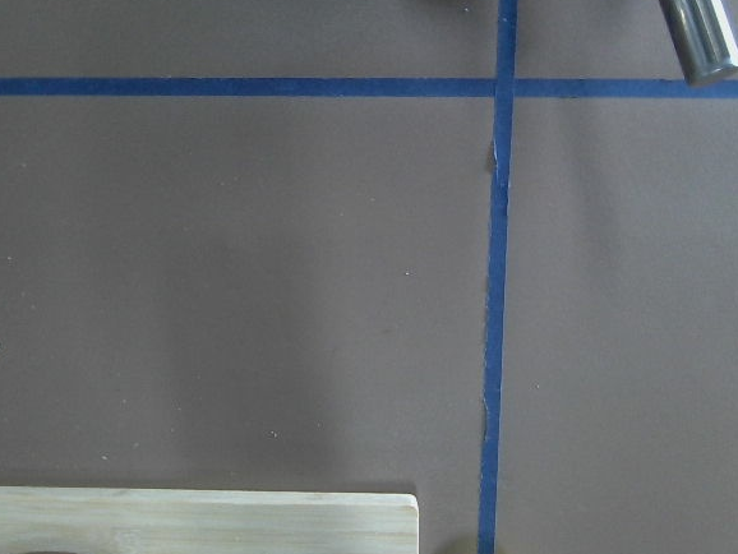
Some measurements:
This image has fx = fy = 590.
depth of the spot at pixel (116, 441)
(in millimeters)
358 millimeters

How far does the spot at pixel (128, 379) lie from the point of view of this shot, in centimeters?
35.4 centimeters

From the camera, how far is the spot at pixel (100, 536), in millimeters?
349 millimeters

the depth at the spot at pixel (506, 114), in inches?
13.2 inches

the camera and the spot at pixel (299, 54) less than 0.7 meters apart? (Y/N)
Y

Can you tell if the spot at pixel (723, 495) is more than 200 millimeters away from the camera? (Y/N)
Y

